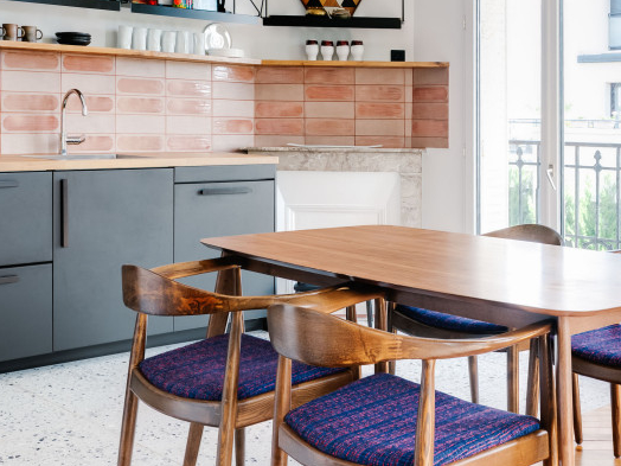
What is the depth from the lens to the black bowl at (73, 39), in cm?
425.4
